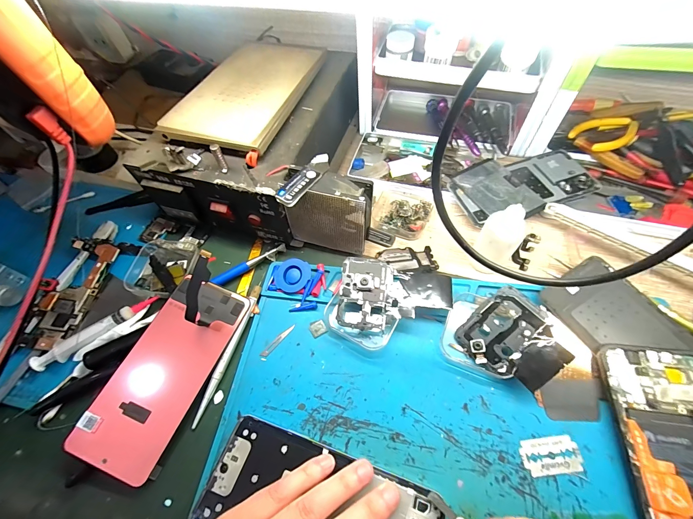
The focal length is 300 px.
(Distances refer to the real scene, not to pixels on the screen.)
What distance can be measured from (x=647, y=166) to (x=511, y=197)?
0.164m

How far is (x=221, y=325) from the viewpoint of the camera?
0.276 metres

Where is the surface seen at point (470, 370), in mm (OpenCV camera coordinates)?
(105, 94, 252)

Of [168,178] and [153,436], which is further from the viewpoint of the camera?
[168,178]

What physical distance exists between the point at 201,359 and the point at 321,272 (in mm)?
132

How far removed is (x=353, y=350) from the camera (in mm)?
268

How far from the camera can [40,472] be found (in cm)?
23.2

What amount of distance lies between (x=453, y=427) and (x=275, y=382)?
149 mm

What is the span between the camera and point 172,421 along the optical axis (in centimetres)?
23.8

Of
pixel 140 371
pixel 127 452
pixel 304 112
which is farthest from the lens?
pixel 304 112

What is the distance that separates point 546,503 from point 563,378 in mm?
89

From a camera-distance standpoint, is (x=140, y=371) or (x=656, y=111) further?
(x=656, y=111)

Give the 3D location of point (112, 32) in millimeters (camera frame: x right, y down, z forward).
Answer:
(-369, -359, 468)

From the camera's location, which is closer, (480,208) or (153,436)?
(153,436)

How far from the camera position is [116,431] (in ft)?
0.762

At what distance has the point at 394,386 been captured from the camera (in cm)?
25.0

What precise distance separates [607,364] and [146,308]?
410mm

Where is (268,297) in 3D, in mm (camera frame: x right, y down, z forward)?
(-79, 38, 299)

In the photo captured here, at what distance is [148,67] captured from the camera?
476 millimetres

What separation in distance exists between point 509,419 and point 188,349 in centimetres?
27.4

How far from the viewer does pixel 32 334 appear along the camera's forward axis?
0.281 meters

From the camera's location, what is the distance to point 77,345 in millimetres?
268

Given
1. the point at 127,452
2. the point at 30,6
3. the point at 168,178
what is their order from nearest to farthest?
1. the point at 30,6
2. the point at 127,452
3. the point at 168,178
